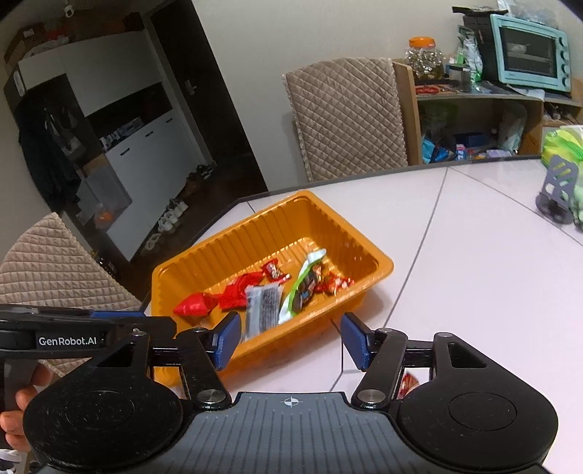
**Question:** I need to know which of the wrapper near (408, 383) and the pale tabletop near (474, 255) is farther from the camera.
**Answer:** pale tabletop

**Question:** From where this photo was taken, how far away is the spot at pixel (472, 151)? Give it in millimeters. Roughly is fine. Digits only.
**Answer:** 913

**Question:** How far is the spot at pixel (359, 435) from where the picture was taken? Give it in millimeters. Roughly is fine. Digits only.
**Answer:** 43

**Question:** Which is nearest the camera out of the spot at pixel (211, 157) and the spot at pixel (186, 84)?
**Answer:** spot at pixel (186, 84)

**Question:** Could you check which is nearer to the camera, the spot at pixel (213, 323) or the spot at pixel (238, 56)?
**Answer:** spot at pixel (213, 323)

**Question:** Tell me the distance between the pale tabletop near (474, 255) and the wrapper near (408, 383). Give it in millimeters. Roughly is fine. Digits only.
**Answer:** 202

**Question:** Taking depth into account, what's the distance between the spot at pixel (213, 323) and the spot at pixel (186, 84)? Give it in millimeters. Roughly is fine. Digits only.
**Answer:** 3097

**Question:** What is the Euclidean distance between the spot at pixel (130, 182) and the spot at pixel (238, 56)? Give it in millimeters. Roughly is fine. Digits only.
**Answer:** 1529

